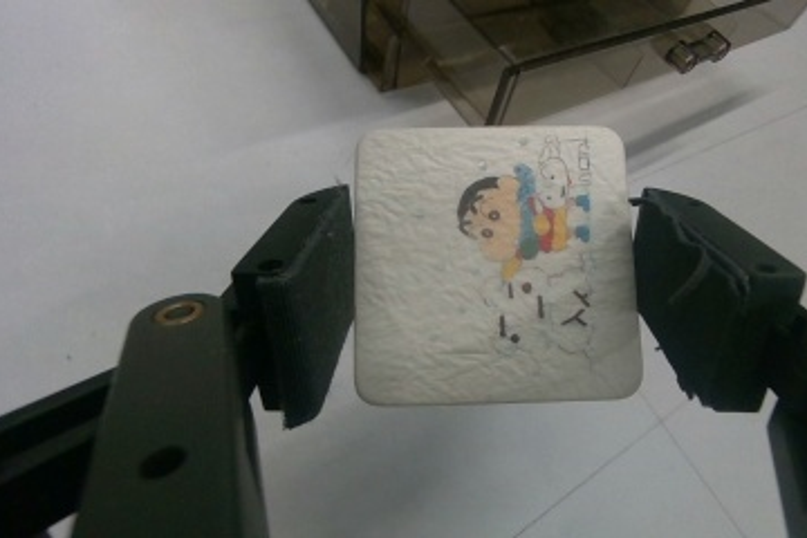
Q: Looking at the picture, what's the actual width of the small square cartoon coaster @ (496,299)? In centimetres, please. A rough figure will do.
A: I'd say 6 centimetres.
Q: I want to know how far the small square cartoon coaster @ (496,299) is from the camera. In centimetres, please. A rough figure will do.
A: Around 10 centimetres.
